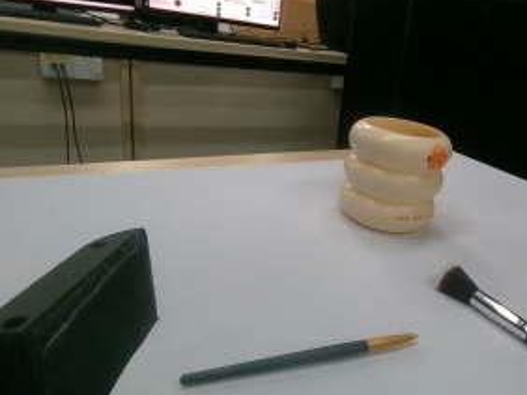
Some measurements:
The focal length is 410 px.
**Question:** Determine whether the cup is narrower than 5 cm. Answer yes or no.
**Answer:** no

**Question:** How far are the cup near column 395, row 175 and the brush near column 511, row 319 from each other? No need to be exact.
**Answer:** ~16 cm

